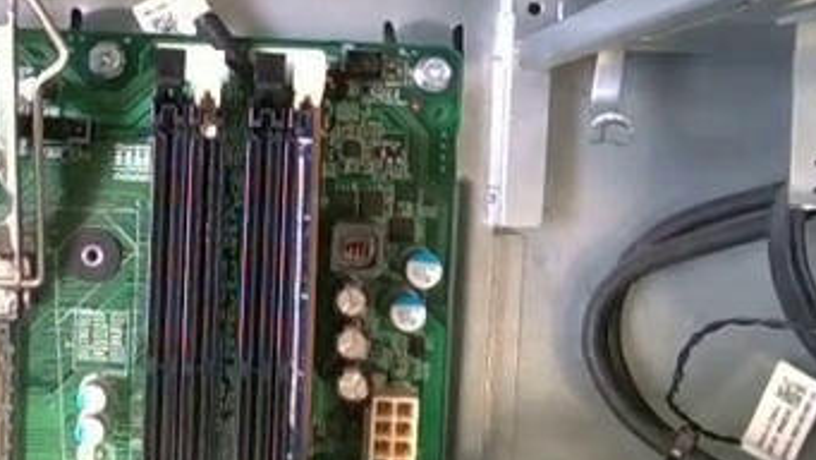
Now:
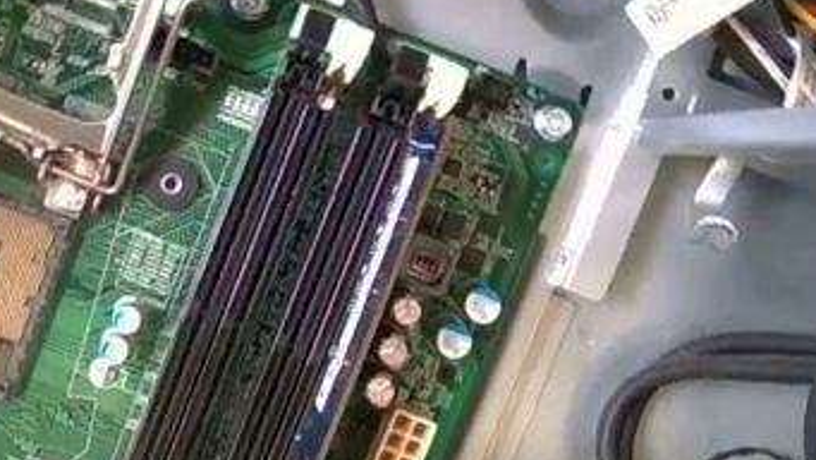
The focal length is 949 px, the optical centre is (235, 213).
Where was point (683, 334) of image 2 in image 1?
[637, 227]
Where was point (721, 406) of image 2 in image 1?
[696, 284]
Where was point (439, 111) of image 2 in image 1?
[314, 102]
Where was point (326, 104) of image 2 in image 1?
[209, 131]
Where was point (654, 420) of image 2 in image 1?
[635, 320]
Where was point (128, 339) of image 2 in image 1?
[99, 416]
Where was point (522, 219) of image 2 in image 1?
[436, 174]
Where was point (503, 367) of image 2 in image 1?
[473, 320]
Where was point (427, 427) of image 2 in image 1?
[410, 405]
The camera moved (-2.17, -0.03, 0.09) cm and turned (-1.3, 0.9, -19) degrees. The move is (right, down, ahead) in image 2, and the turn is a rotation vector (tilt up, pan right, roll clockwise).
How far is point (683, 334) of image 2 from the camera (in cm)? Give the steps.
Match in image 1: (637, 227)
Lens distortion: small
Corrected for the turn = (637, 227) rotated by (1.3, -0.9, 19) degrees = (596, 332)
Disparity in x = 596 − 683 = -87 px
Pixels from centre = 596 − 235 = 361 px
Depth = (focal length × move right − pixels from centre × move ahead) / disparity = (949 × (-2.17) − 361 × 0.09) / (-87) = (-2059.33 − 32.49) / (-87) = -2091.82 / (-87) = 24.0 cm
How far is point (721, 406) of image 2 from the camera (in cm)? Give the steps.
Match in image 1: (696, 284)
Lens distortion: small
Corrected for the turn = (696, 284) rotated by (1.3, -0.9, 19) degrees = (632, 405)
Disparity in x = 632 − 721 = -89 px
Pixels from centre = 632 − 235 = 397 px
Depth = (focal length × move right − pixels from centre × move ahead) / disparity = (949 × (-2.17) − 397 × 0.09) / (-89) = (-2059.33 − 35.73) / (-89) = -2095.06 / (-89) = 23.5 cm
